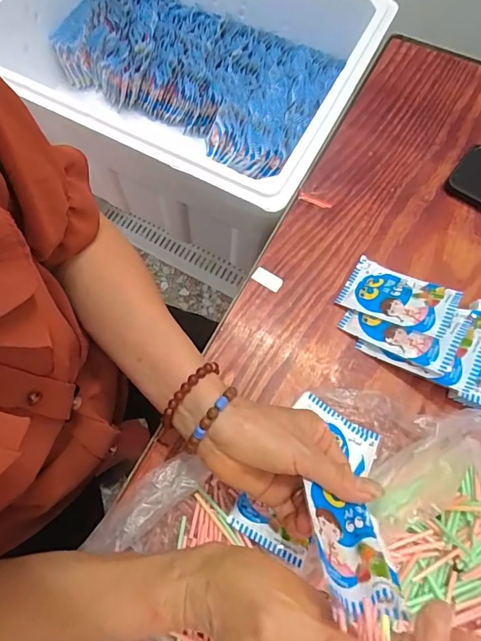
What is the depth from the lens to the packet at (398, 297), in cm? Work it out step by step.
Edge pixels: (347, 279), (452, 319)
True span across the view ≈ 11.7 cm
Span in the image = √((452 − 347)² + (319 − 279)²) = 112 px
Focal length ≈ 420 px
Distance from the camera = focal length × true span / span in the image = 420 × 11.7 / 112 = 43.9 cm
